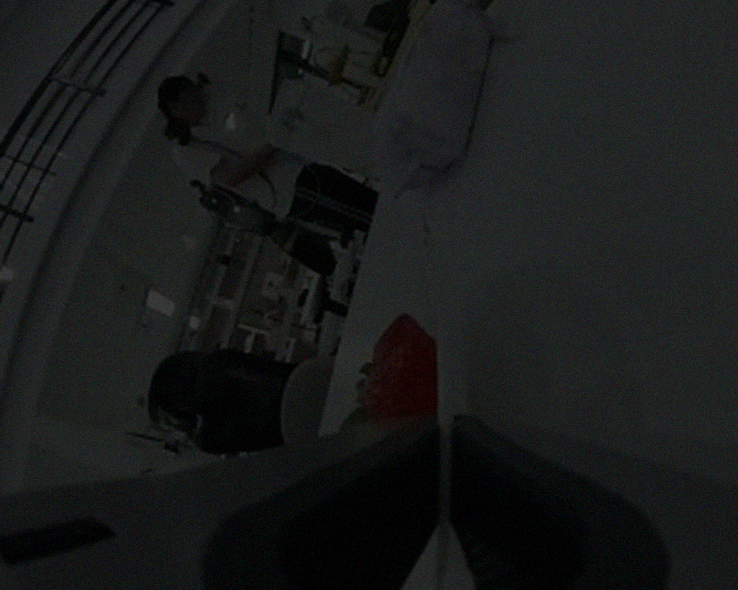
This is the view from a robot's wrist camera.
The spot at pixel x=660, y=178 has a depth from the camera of 104 mm.
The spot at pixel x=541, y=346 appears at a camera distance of 152 mm.
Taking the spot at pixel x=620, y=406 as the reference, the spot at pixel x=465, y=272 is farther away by 135 mm.
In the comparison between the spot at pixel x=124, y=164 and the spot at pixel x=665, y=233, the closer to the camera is the spot at pixel x=665, y=233.
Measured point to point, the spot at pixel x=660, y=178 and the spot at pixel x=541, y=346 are 86 mm apart.
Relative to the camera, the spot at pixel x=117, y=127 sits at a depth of 2898 mm.
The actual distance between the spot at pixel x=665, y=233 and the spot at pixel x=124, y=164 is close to 3720 mm.
